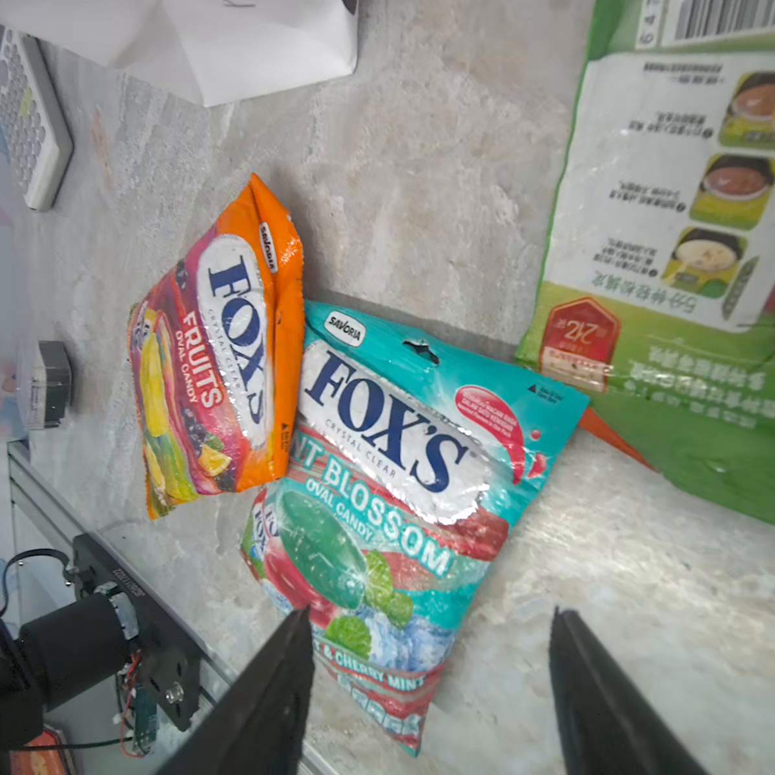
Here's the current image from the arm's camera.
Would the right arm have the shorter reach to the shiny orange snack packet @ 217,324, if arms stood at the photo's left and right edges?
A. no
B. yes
A.
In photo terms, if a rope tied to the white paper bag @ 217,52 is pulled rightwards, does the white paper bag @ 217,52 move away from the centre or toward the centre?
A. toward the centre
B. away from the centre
A.
